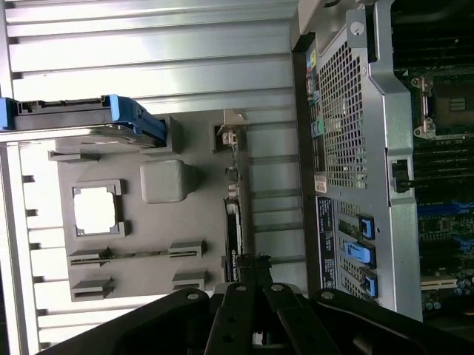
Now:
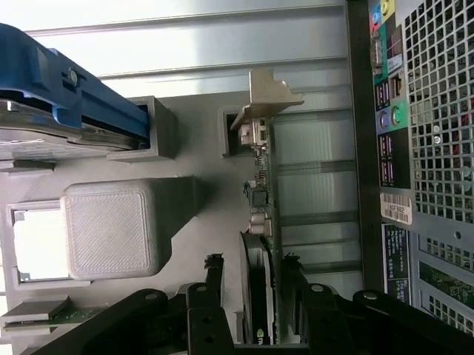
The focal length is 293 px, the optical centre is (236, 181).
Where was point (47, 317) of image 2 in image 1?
[97, 256]
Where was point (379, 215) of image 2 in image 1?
[314, 190]
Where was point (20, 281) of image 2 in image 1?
[77, 235]
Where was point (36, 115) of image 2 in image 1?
[125, 130]
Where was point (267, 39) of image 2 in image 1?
[242, 74]
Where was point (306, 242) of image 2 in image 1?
[268, 210]
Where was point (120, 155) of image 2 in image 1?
[148, 151]
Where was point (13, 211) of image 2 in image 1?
[73, 188]
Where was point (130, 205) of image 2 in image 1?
[171, 169]
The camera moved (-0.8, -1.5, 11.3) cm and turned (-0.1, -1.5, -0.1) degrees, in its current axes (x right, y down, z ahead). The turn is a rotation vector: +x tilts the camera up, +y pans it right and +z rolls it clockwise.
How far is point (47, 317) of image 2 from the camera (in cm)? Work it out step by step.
In image 1: (97, 256)
Lens distortion: small
Corrected for the turn = (97, 256) rotated by (0.1, 1.5, 0.1) degrees = (106, 254)
Shift in y = 254 - 317 = -63 px
Pixels from centre = 254 - 181 = 73 px
Depth = (focal length × move down - pixels from centre × move ahead) / shift = (293 × (-1.5) - 73 × 11.3) / (-63) = (-439.5 - 824.9) / (-63) = -1264.4 / (-63) = 20.1 cm
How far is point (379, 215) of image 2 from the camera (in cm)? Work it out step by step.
In image 1: (314, 190)
Lens distortion: small
Corrected for the turn = (314, 190) rotated by (0.1, 1.5, 0.1) degrees = (322, 190)
Shift in x = 322 - 379 = -57 px
Pixels from centre = 322 - 236 = 86 px
Depth = (focal length × move right - pixels from centre × move ahead) / shift = (293 × (-0.8) - 86 × 11.3) / (-57) = (-234.4 - 971.8) / (-57) = -1206.2 / (-57) = 21.2 cm
